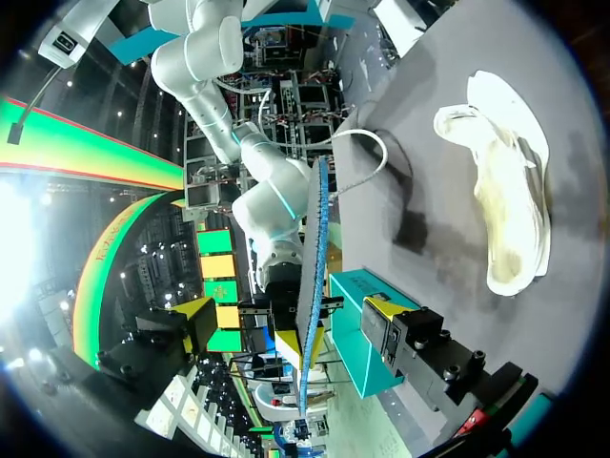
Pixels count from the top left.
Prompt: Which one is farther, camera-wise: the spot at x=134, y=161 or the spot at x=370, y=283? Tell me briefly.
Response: The spot at x=134, y=161 is the farther one.

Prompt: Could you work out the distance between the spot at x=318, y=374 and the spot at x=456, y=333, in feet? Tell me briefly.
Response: It's about 17.1 feet.

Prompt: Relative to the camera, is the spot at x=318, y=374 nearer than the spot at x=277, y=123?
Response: no

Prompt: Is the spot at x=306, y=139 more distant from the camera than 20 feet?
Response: no

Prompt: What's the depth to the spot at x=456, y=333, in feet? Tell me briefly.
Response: That's 0.9 feet.

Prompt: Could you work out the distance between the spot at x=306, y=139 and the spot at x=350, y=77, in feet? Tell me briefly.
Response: I'd say 3.4 feet.

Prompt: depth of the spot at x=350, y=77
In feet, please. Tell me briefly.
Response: About 6.3 feet from the camera.

